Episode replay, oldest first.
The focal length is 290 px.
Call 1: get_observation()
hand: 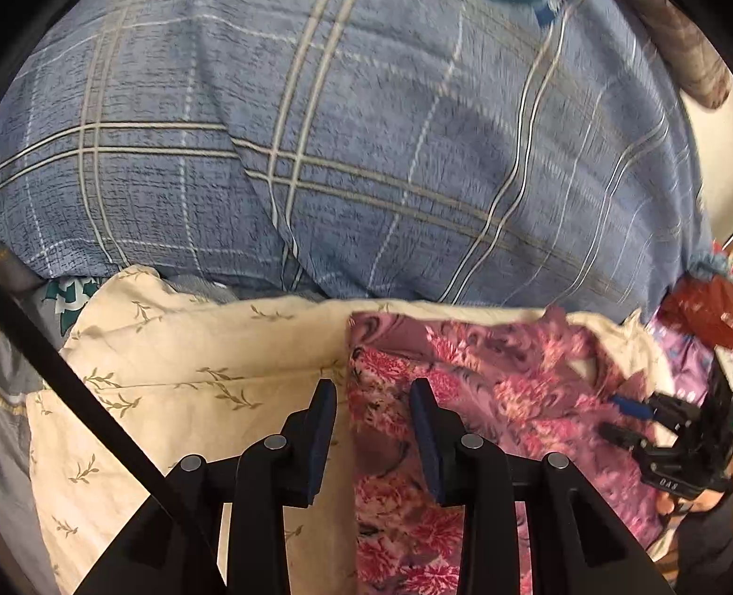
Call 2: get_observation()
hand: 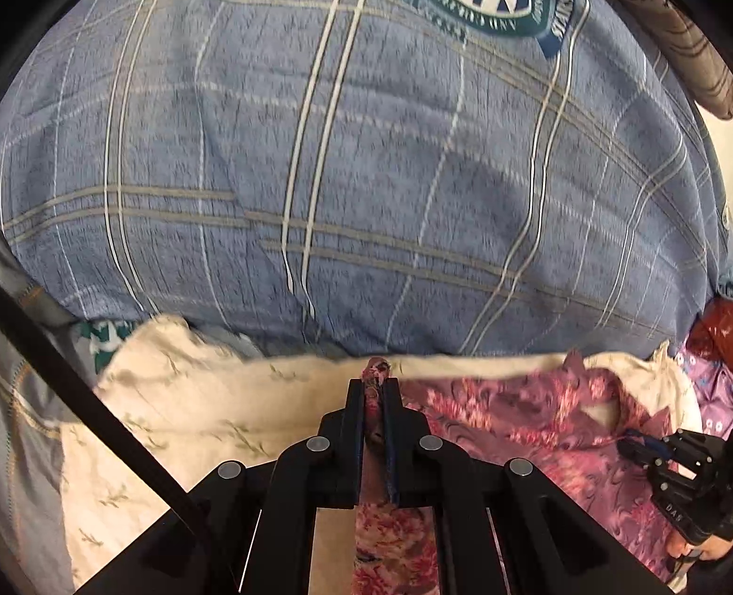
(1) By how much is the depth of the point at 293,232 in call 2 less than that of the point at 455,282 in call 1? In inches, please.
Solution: 1.8
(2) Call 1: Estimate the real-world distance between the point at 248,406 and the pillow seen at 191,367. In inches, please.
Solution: 1.4
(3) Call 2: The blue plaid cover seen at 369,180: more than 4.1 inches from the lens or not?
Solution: yep
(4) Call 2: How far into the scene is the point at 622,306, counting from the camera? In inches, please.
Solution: 8.2
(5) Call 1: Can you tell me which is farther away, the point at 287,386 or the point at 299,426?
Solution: point at 287,386
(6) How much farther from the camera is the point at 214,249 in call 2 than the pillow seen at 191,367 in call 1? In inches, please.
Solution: 1.2
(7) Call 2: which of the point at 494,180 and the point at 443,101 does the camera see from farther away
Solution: point at 494,180
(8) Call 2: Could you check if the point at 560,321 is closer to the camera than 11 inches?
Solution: yep
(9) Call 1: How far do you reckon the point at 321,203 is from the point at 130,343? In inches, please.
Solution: 5.1
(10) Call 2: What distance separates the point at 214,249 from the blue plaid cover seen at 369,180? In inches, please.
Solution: 3.9
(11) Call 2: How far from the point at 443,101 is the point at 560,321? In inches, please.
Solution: 7.6
